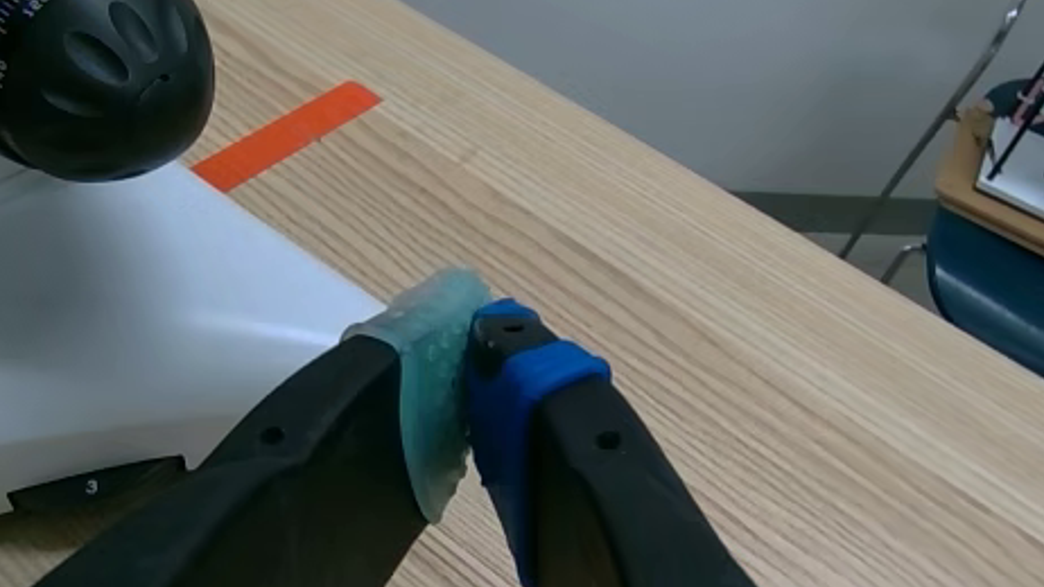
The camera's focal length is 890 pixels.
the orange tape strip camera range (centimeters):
35.0
